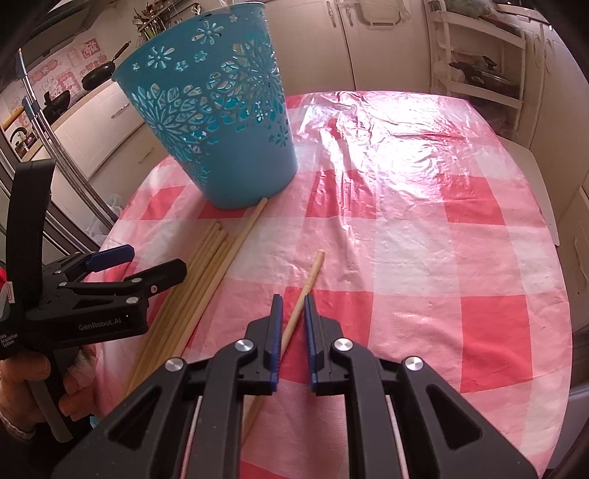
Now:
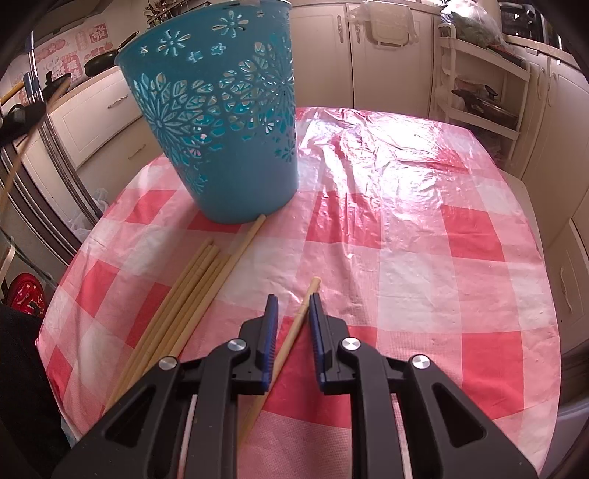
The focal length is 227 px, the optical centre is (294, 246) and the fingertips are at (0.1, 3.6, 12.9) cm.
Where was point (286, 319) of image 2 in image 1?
[288, 289]
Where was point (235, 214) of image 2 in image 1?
[238, 200]
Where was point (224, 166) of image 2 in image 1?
[222, 157]
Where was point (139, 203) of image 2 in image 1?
[152, 202]
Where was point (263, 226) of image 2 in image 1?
[265, 207]
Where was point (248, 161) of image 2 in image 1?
[244, 150]
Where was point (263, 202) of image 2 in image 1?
[263, 186]
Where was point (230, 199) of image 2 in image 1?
[233, 186]
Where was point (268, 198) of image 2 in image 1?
[268, 182]
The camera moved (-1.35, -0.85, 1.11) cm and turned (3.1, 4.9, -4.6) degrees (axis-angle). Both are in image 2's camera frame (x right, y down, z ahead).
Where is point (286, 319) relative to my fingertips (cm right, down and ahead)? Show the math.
Same point in image 1: (288, 289)
Lens distortion: small
Corrected for the turn = (288, 289) rotated by (-3.1, -4.9, 4.6) degrees = (264, 301)
Parallax in x = 264 - 286 = -22 px
Pixels from centre = 264 - 294 = -30 px
Depth = (focal length * move right - pixels from centre * move ahead) / parallax = (227 * (-1.35) - (-30) * 1.11) / (-22) = (-306.45 - (-33.3)) / (-22) = -273.15 / (-22) = 12.4 cm
Right of the camera = (x - centre x) * depth / focal length = (286 - 294) * 12.4 / 227 = -0.4 cm
Down from the camera = (y - centre y) * depth / focal length = (319 - 246) * 12.4 / 227 = 4.0 cm
From the fingertips = (right, down, depth) - fingertips = (-0.4, 4.0, 12.4) - (0.1, 3.6, 12.9) = (-0.5, 0.4, -0.5) cm
If I closed now, would that point be between the fingertips? yes
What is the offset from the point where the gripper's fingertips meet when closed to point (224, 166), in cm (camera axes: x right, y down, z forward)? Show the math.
Same point in image 1: (222, 157)
Lens distortion: small
Corrected for the turn = (222, 157) rotated by (-3.1, -4.9, 4.6) degrees = (209, 162)
Parallax in x = 209 - 224 = -15 px
Pixels from centre = 209 - 294 = -85 px
Depth = (focal length * move right - pixels from centre * move ahead) / parallax = (227 * (-1.35) - (-85) * 1.11) / (-15) = (-306.45 - (-94.35)) / (-15) = -212.1 / (-15) = 14.1 cm
Right of the camera ≈ -4.7 cm
Down from the camera ≈ -5.4 cm
From the fingertips = (right, down, depth) - fingertips = (-4.7, -5.4, 14.1) - (0.1, 3.6, 12.9) = (-4.8, -9.0, 1.2) cm
If I closed now, would that point be between the fingertips? no
